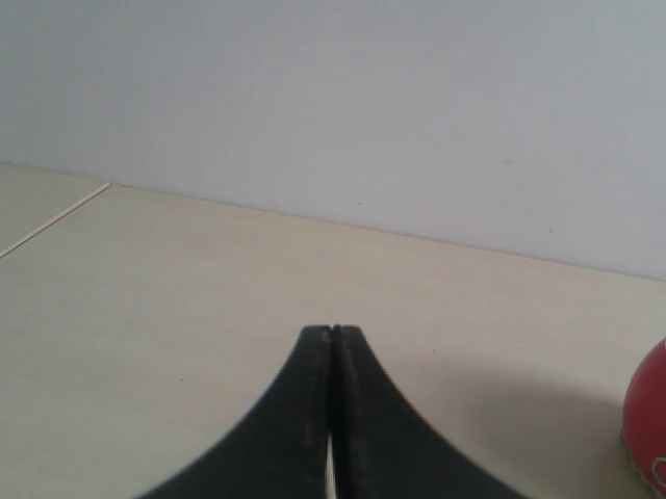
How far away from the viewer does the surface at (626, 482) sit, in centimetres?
35.9 centimetres.
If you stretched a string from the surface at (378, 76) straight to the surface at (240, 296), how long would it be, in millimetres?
283 millimetres.
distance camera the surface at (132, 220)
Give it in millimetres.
616 millimetres.
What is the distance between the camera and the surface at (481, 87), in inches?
22.1 inches.
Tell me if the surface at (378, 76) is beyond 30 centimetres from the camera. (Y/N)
Y.
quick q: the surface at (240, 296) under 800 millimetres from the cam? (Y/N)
Y.
